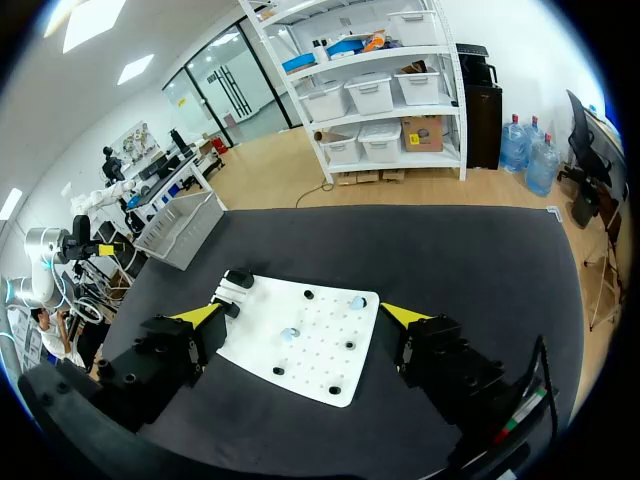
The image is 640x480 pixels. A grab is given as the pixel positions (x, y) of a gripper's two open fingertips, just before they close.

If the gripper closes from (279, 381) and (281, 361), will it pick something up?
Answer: Yes

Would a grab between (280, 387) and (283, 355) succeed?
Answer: Yes

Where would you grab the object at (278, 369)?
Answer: [[280, 382], [281, 360]]

